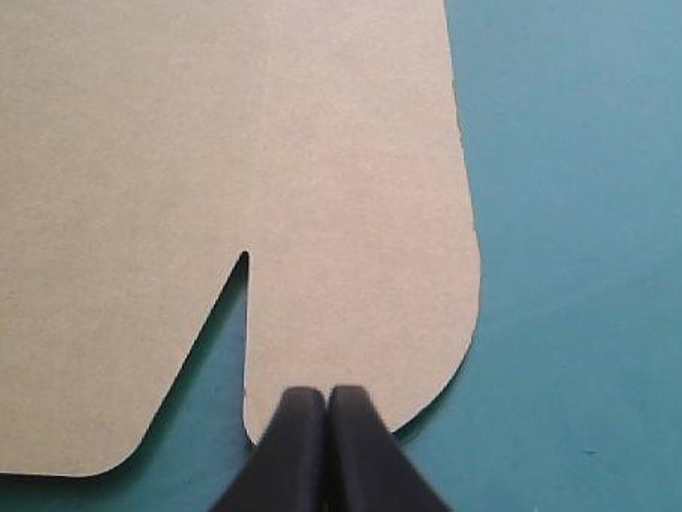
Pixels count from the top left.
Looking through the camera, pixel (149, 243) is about 31 centimeters away.
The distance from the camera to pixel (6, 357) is 27 centimeters.
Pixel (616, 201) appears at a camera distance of 35 centimeters.
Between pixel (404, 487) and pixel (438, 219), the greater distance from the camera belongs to pixel (438, 219).
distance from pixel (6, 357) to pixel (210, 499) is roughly 9 centimeters
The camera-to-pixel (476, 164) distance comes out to 36 centimeters.
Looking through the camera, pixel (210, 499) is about 25 centimeters away.
